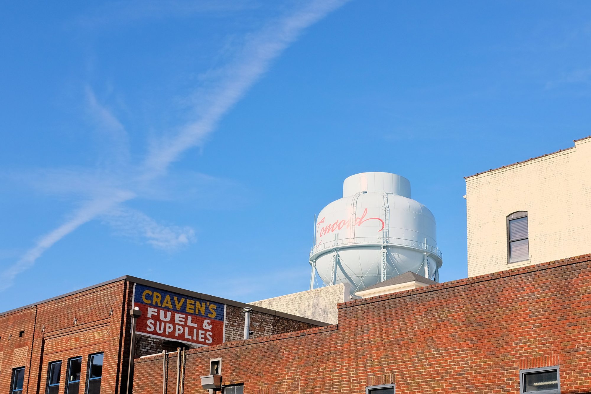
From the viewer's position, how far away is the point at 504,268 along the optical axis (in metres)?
24.9

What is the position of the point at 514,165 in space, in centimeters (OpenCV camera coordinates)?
(745, -108, 2573)

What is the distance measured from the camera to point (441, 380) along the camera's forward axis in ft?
56.1

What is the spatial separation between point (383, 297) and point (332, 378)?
260 cm

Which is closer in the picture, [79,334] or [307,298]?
[79,334]

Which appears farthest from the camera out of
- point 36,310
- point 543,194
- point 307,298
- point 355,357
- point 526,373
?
point 307,298

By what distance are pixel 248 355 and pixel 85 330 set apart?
8.90 m

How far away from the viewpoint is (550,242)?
2409cm

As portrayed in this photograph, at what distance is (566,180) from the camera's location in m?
24.3

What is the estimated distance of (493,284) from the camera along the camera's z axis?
16.7m

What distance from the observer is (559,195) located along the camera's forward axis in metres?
24.3

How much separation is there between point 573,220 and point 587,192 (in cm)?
100

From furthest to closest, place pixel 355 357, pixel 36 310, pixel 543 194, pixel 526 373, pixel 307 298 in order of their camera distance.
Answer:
1. pixel 307 298
2. pixel 36 310
3. pixel 543 194
4. pixel 355 357
5. pixel 526 373

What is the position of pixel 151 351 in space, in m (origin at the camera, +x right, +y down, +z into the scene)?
(-5.11, 5.48, 26.80)

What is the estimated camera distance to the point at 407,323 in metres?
18.1

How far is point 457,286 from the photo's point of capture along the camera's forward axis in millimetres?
17359

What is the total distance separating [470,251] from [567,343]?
10933 mm

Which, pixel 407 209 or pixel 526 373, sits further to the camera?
pixel 407 209

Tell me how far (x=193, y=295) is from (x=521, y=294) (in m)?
15.0

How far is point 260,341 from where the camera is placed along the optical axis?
71.3 ft

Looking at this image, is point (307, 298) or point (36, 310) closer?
point (36, 310)

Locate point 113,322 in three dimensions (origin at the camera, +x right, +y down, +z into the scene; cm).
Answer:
(-643, 443, 2672)

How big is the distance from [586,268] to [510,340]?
221cm
